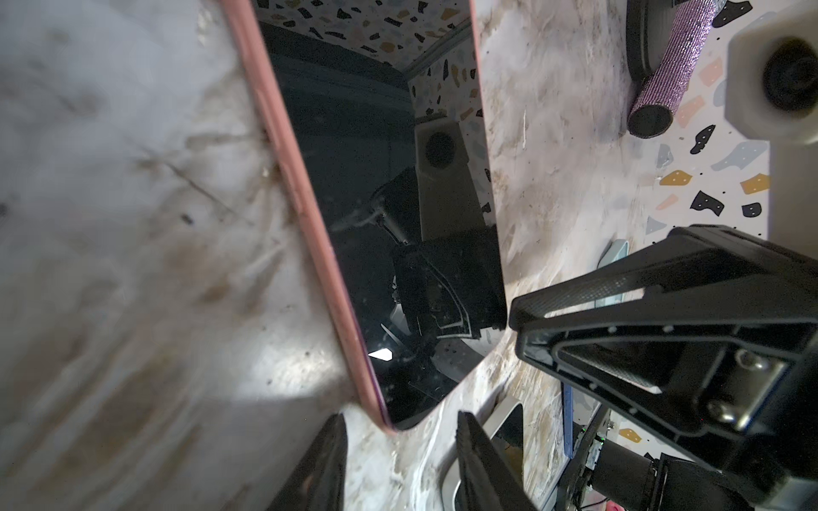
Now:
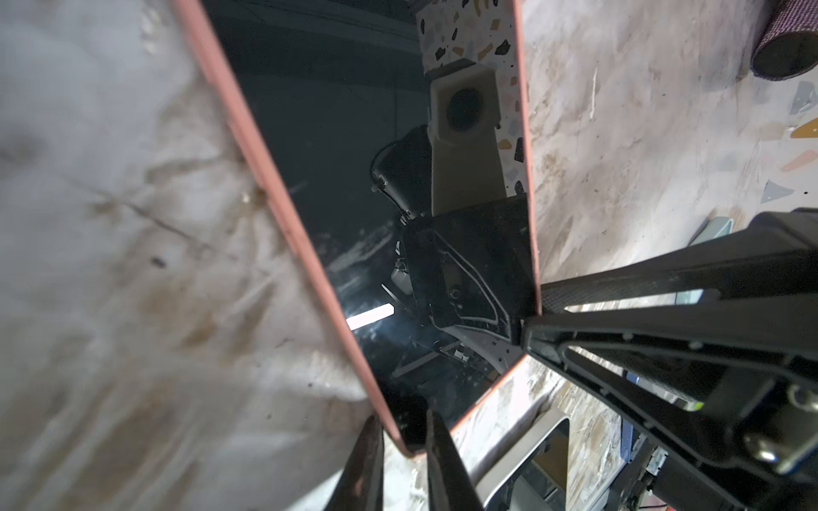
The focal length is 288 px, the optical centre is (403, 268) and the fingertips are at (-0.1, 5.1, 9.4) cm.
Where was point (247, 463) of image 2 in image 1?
[246, 432]
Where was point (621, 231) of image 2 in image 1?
[550, 242]
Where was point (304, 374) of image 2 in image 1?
[302, 341]
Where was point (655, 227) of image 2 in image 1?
[575, 241]
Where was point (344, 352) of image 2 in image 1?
[337, 325]
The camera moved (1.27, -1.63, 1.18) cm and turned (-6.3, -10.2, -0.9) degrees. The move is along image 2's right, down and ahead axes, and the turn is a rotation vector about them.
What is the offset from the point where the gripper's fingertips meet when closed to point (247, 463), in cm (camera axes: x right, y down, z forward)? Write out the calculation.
In image 1: (246, 432)
Lens distortion: small
Corrected for the turn = (246, 432) rotated by (6.3, 10.2, 0.9) degrees = (311, 381)
Shift in y = 381 - 463 = -82 px
Pixels from centre = 381 - 268 = 113 px
Depth = (focal length × move down - pixels from centre × move ahead) / shift = (288 × (-1.63) - 113 × 1.18) / (-82) = (-469.44 - 133.34) / (-82) = -602.78 / (-82) = 7.4 cm
Right of the camera ≈ -4.0 cm
Down from the camera ≈ 4.6 cm
Offset = (right, down, depth) - fingertips = (-4.0, 4.6, 7.4) - (-0.1, 5.1, 9.4) = (-3.9, -0.5, -2.0) cm
Between the fingers? maybe
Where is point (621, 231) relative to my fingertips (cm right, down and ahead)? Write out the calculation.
In image 1: (550, 242)
Lens distortion: small
Corrected for the turn = (550, 242) rotated by (6.3, 10.2, 0.9) degrees = (626, 207)
Shift in y = 207 - 231 = -24 px
Pixels from centre = 207 - 268 = -61 px
Depth = (focal length × move down - pixels from centre × move ahead) / shift = (288 × (-1.63) - (-61) × 1.18) / (-24) = (-469.44 - (-71.98)) / (-24) = -397.46 / (-24) = 16.6 cm
Right of the camera = (x - centre x) × depth / focal length = (621 - 403) × 16.6 / 288 = 12.6 cm
Down from the camera = (y - centre y) × depth / focal length = (231 - 268) × 16.6 / 288 = -2.1 cm
Offset = (right, down, depth) - fingertips = (12.6, -2.1, 16.6) - (-0.1, 5.1, 9.4) = (12.7, -7.2, 7.2) cm
Between the fingers? no
